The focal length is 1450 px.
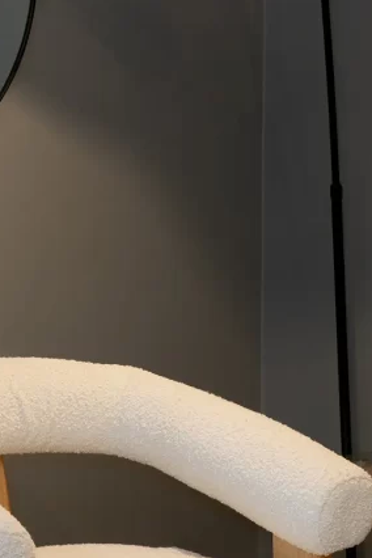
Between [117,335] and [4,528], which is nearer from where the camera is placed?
[4,528]

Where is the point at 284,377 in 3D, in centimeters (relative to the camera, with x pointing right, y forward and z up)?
(24, 358, -24)

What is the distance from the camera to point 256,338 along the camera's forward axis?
3600 mm

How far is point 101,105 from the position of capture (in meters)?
3.16

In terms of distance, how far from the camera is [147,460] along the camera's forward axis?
8.05 ft

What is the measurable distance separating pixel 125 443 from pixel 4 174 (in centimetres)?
75

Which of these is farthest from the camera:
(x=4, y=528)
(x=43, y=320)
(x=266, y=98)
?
(x=266, y=98)

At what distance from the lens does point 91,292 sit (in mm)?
3150

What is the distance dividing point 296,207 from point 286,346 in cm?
34

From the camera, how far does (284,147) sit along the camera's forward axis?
3563mm

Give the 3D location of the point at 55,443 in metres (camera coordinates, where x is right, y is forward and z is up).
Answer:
(-0.22, 2.45, -0.28)

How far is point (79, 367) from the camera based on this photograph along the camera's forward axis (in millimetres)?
2513

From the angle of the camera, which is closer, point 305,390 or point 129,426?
point 129,426

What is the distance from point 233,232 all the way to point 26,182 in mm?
685

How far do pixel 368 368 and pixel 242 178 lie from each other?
0.55 m

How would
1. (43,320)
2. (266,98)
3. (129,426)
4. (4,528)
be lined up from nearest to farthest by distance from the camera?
(4,528)
(129,426)
(43,320)
(266,98)

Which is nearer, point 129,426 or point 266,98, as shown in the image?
point 129,426

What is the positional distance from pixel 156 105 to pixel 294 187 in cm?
46

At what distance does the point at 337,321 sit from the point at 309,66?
73cm

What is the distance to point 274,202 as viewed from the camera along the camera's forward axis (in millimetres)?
3582

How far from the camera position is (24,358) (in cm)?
253

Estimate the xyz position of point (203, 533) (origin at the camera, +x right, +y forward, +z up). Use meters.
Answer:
(0.04, 3.47, -0.61)

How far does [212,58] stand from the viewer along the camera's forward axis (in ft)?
11.3
